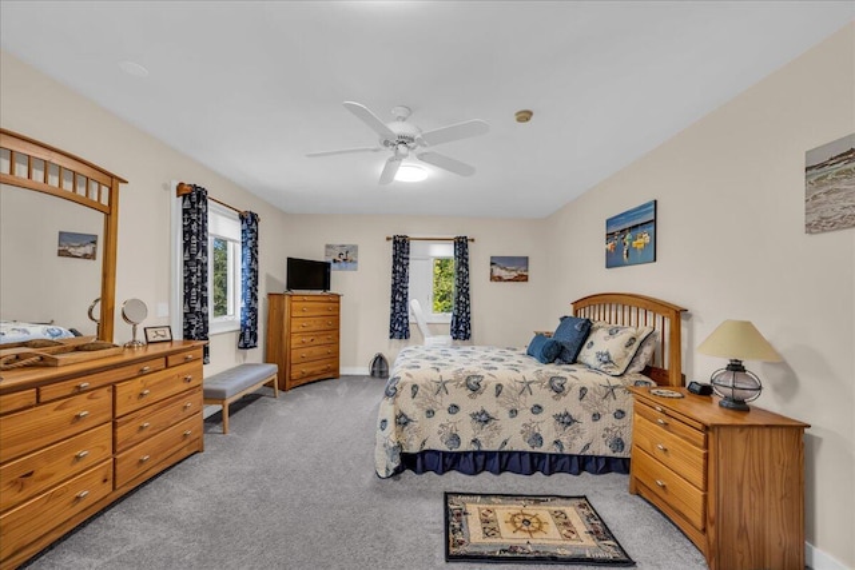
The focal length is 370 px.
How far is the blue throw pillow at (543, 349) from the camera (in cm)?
327.6
